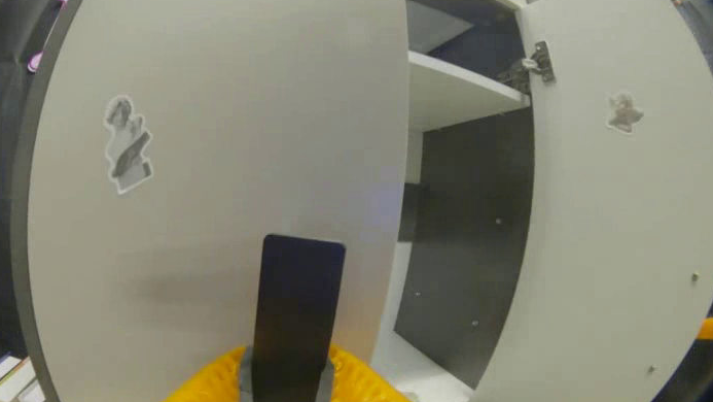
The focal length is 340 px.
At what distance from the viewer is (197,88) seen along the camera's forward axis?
0.484 ft

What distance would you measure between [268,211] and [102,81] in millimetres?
124

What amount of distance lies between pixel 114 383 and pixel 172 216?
0.129 meters

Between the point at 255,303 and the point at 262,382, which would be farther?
the point at 255,303

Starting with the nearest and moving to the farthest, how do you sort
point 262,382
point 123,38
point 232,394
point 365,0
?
point 232,394 → point 262,382 → point 123,38 → point 365,0

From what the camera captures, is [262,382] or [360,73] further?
[360,73]

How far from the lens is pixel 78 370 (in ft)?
0.387

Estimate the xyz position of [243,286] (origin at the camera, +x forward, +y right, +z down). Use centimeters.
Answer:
(16.1, -5.8, 5.2)

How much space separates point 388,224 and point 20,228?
0.215 m

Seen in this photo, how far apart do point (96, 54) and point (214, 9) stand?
0.075 meters

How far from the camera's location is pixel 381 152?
0.623 feet

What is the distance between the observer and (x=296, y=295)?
0.363ft

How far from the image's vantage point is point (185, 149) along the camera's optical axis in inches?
5.79

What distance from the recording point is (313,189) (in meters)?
0.175

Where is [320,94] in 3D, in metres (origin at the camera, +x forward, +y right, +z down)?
(0.174, -0.018, -0.067)

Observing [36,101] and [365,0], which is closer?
[36,101]

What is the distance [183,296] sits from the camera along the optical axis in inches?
5.83

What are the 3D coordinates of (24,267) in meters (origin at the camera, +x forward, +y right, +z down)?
(0.106, -0.177, 0.045)

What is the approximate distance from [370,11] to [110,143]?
185 millimetres

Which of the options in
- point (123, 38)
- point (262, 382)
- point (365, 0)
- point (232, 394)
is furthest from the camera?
point (365, 0)

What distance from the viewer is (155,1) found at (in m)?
0.132

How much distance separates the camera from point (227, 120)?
0.155 meters

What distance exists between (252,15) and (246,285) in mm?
175
